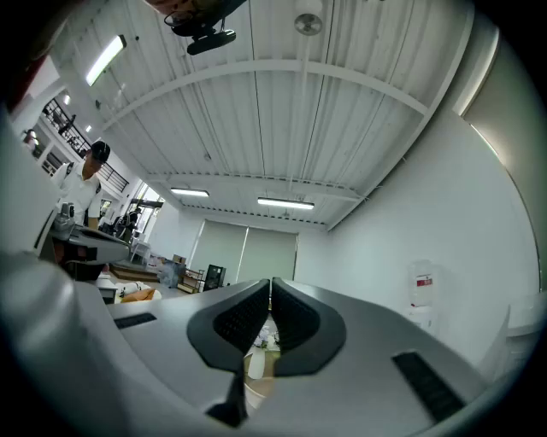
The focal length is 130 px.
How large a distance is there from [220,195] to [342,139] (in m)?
2.999

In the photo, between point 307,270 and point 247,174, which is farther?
point 307,270

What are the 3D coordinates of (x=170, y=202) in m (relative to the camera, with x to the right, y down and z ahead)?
(-3.538, -0.484, 3.712)

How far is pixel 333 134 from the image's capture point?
4.730ft

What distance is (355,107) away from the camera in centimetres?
105.0

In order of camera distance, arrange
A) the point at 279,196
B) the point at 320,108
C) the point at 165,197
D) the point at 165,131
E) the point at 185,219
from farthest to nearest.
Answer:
the point at 185,219
the point at 165,197
the point at 279,196
the point at 165,131
the point at 320,108

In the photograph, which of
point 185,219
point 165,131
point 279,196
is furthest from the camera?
point 185,219

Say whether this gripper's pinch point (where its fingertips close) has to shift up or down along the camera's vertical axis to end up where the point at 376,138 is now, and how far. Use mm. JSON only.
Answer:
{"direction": "up", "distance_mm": 1099}

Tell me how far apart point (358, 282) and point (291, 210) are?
232.8cm

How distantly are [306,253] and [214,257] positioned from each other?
111.14 inches

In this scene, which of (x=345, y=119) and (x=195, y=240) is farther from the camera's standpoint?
(x=195, y=240)

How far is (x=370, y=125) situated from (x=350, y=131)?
0.264 meters

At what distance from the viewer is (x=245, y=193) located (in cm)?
303.6

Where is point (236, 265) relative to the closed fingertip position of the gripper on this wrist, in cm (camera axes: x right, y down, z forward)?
(-114.5, 143.6, 359.6)

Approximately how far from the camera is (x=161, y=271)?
2.937 meters

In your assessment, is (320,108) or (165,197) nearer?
(320,108)

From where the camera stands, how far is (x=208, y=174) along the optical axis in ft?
8.376

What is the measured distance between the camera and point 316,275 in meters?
3.410

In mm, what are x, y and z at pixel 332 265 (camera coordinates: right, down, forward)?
(1610, 1371, 3315)

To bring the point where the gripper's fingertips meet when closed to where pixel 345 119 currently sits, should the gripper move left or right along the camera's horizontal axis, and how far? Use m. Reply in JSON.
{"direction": "right", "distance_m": 0.865}

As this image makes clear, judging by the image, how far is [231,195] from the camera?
3184 mm

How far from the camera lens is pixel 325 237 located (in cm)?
380.9

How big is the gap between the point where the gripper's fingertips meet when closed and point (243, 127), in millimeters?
1976

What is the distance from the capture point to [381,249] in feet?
5.389

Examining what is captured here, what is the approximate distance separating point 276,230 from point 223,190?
197.5 cm

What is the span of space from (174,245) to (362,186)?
5.590 meters

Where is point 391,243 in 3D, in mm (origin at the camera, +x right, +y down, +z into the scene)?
(1680, 387, 1473)
